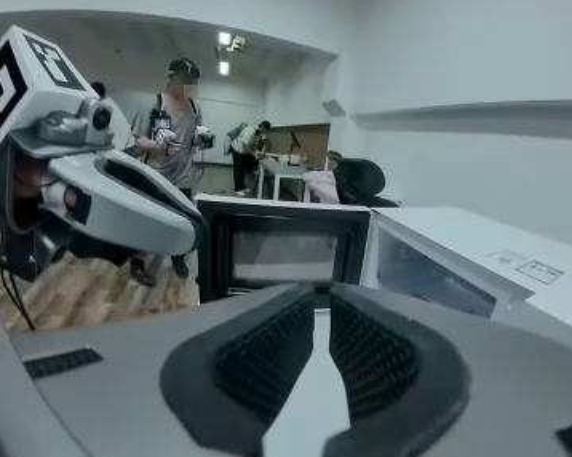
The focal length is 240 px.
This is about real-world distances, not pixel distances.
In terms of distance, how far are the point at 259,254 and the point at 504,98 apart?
140.2cm

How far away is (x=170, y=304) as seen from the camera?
1.715 m

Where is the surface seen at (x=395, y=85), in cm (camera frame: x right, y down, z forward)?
(90.3, -117.2, 162.9)

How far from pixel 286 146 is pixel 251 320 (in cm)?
454.4

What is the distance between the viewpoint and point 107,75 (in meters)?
4.007

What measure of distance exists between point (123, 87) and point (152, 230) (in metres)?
6.064

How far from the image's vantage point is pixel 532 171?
83.9cm

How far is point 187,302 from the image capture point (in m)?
1.770

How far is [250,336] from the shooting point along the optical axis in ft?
0.249

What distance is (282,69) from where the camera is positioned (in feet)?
13.974

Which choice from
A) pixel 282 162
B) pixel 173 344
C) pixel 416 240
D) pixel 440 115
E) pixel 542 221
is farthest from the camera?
pixel 282 162

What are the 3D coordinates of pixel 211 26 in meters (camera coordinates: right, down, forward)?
(-0.856, -1.994, 1.908)

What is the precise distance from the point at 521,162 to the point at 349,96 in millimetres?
2012

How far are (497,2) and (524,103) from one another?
2.122 ft

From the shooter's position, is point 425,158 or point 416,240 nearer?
point 416,240

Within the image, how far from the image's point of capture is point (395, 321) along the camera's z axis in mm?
73

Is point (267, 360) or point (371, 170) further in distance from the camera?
point (371, 170)

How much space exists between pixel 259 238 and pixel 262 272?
0.081 m

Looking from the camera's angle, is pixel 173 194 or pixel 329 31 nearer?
pixel 173 194

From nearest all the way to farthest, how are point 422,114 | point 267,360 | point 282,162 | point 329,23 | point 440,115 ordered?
point 267,360
point 440,115
point 422,114
point 329,23
point 282,162

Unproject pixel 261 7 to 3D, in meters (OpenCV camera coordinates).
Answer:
(-0.352, -2.235, 1.846)

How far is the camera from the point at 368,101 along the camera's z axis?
204.1 centimetres

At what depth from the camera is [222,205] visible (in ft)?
1.532
